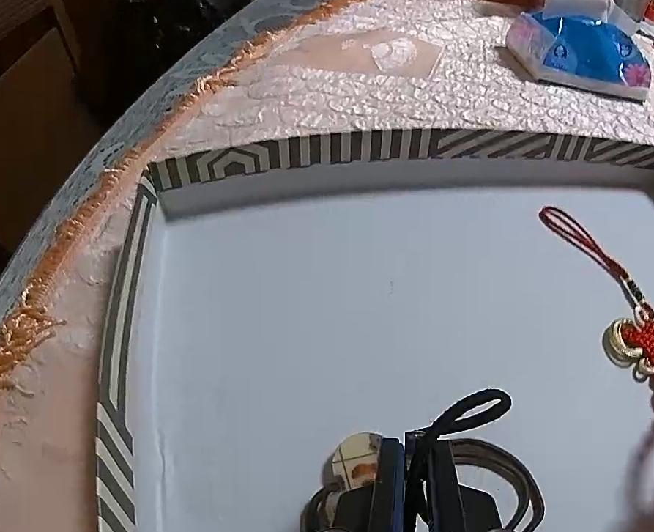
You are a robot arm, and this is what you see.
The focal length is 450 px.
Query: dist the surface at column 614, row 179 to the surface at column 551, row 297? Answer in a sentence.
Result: The estimated distance from the surface at column 551, row 297 to the surface at column 614, row 179 is 4.9 inches.
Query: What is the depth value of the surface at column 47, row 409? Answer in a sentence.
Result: The range from the camera to the surface at column 47, row 409 is 6.5 inches.
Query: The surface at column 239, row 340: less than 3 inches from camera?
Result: no
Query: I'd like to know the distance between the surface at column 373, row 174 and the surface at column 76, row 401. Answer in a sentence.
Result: The 3D distance between the surface at column 373, row 174 and the surface at column 76, row 401 comes to 7.1 inches.
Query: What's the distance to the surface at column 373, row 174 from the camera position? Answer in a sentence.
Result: The image puts the surface at column 373, row 174 at a depth of 9.2 inches.
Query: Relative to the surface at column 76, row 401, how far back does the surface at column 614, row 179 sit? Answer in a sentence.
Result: The surface at column 614, row 179 sits deeper in the scene than the surface at column 76, row 401, by 3.2 inches.
